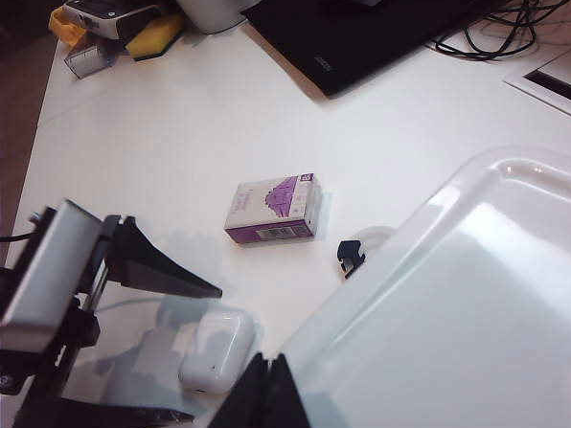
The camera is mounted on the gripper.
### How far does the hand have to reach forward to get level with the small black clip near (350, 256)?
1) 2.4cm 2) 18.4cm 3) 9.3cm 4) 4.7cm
2)

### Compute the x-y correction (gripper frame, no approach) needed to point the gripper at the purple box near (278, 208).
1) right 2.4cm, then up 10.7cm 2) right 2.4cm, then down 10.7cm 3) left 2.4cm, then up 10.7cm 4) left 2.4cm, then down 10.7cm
4)

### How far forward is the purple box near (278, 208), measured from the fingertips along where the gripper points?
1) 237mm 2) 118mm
1)

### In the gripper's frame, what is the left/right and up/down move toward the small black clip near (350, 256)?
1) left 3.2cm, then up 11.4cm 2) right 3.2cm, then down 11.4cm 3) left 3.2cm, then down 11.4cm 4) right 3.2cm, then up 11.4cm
2)

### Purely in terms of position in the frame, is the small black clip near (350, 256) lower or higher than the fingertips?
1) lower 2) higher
2)

